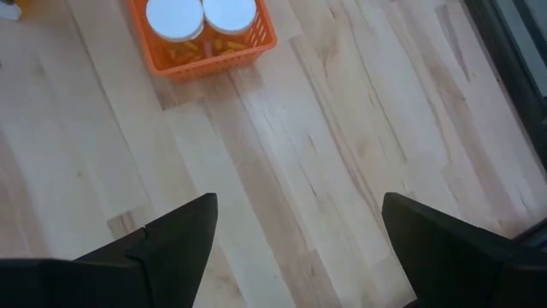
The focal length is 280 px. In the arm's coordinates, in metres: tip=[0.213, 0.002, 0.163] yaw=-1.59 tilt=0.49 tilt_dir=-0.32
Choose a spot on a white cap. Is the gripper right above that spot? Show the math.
White cap: at (173, 15)
Where the gripper would land: (257, 191)
Gap right in the image ≈ -0.076 m
Gap up in the image ≈ 0.144 m
Image right, in the arm's axes = (cos(yaw), sin(yaw)) = (cos(-1.59), sin(-1.59)) = (-0.019, -1.000)
Image up, in the arm's axes = (-sin(yaw), cos(yaw)) = (1.000, -0.019)
Move = gap right * image right + gap up * image up = -0.076 * (-0.019, -1.000) + 0.144 * (1.000, -0.019) = (0.145, 0.073) m
Goal = tip + move = (0.213, 0.002) + (0.145, 0.073) = (0.358, 0.075) m
Distance to move = sqrt(0.145^2 + 0.073^2) = 0.162 m
Lined up (within 0.02 m)? 0.162 >= 0.02, so no
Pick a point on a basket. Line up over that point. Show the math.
Basket: at (183, 68)
Where the gripper would land: (257, 191)
Gap right in the image ≈ -0.069 m
Gap up in the image ≈ 0.105 m
Image right, in the arm's axes = (cos(yaw), sin(yaw)) = (cos(-1.59), sin(-1.59)) = (-0.019, -1.000)
Image up, in the arm's axes = (-sin(yaw), cos(yaw)) = (1.000, -0.019)
Move = gap right * image right + gap up * image up = -0.069 * (-0.019, -1.000) + 0.105 * (1.000, -0.019) = (0.106, 0.067) m
Goal = tip + move = (0.213, 0.002) + (0.106, 0.067) = (0.319, 0.069) m
Distance to move = sqrt(0.106^2 + 0.067^2) = 0.125 m
Lined up before moving (within 0.02 m)? 0.125 >= 0.02, so no
